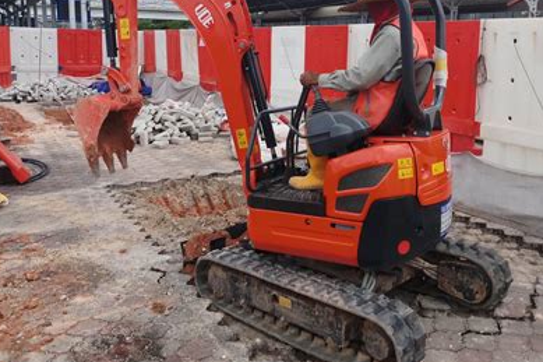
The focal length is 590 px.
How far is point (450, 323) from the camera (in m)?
4.17
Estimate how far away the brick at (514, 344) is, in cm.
392.4
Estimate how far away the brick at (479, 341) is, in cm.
393.9
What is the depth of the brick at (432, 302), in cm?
445.7
